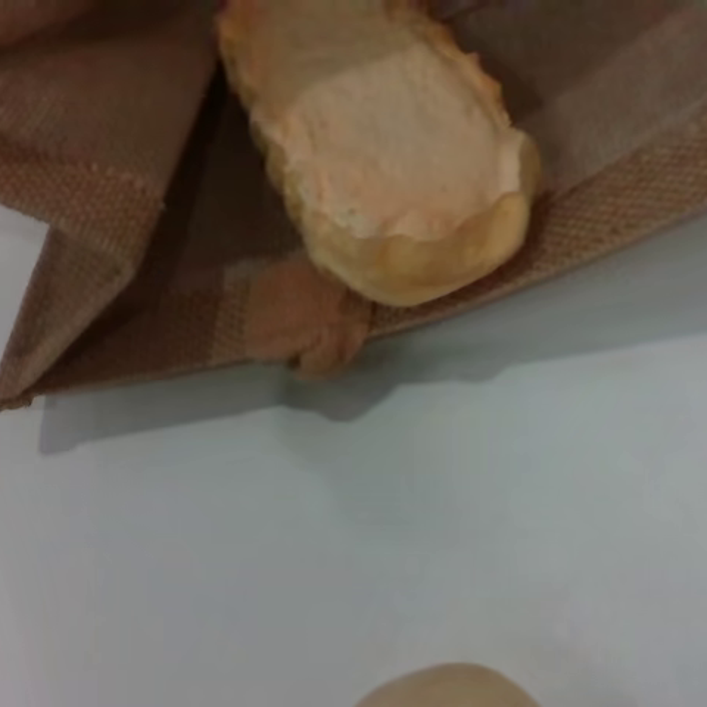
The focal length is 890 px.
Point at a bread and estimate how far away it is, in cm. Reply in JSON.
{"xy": [402, 170], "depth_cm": 22.7}
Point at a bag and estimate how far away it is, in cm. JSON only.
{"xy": [86, 114], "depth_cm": 25.9}
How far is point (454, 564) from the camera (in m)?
0.23
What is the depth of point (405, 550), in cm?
23.2
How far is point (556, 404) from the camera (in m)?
0.24
